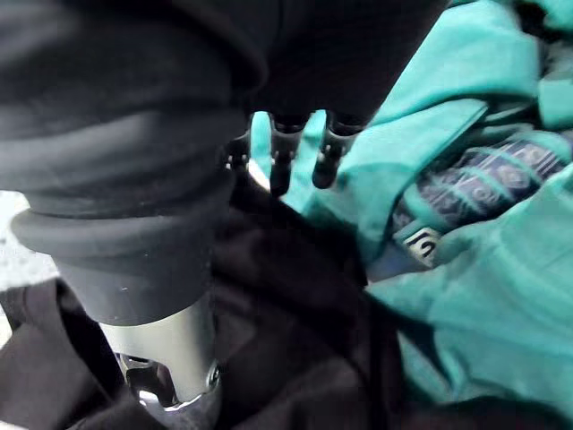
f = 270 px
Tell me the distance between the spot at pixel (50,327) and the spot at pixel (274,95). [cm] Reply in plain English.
Straight-line distance, the spot at pixel (50,327) to the spot at pixel (274,95): 13.7cm.
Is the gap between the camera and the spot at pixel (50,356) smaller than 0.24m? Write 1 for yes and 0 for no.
1
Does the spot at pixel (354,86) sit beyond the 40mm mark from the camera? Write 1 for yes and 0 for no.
1
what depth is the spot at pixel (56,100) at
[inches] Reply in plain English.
The depth of the spot at pixel (56,100) is 1.4in.
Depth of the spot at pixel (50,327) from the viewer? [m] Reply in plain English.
Looking through the camera, the spot at pixel (50,327) is about 0.119m away.
